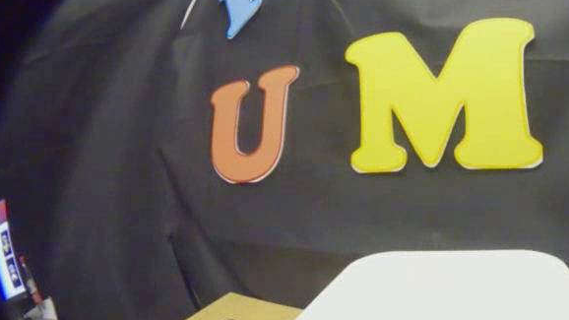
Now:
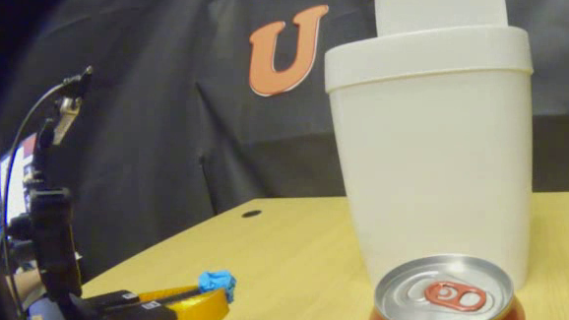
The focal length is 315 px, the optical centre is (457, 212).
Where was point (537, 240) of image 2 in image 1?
out of view
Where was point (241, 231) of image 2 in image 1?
out of view
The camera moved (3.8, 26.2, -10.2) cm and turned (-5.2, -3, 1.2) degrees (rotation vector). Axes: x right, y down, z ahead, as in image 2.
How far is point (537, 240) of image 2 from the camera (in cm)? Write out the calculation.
In image 1: out of view, so can't triangulate
Depth ≈ 45.0 cm
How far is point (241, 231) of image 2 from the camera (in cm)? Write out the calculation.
In image 1: out of view, so can't triangulate
Depth ≈ 58.2 cm
